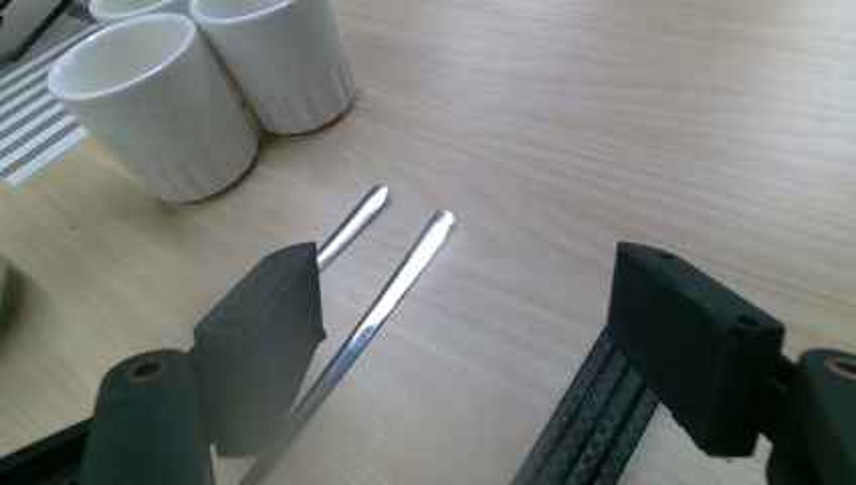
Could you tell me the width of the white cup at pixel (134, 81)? It measures about 6.0 cm.
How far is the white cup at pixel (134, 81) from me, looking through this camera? Depth: 16.8 cm.
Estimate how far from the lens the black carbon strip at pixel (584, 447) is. Roughly 13.0 cm from the viewpoint.
